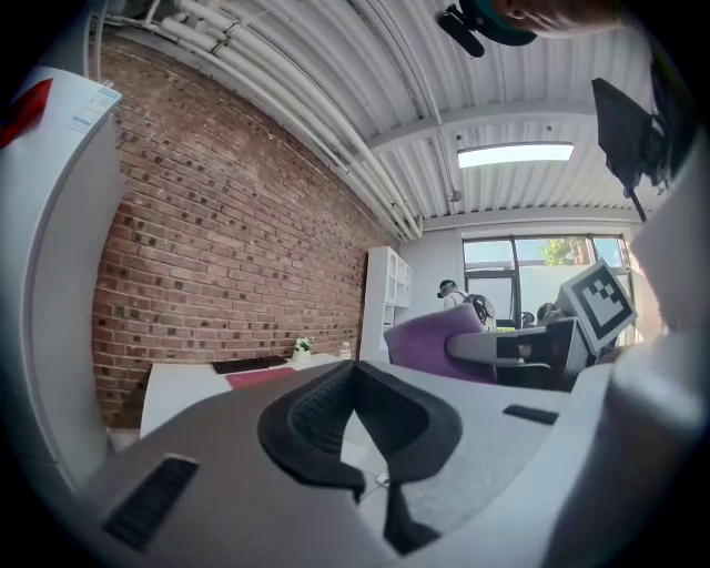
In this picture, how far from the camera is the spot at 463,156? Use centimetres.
113.8 centimetres.

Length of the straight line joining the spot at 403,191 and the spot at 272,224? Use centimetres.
199.0 centimetres.

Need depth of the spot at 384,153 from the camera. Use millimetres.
1652 millimetres.

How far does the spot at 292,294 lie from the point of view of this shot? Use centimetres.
120.6 centimetres.

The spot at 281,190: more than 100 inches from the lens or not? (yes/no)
No.

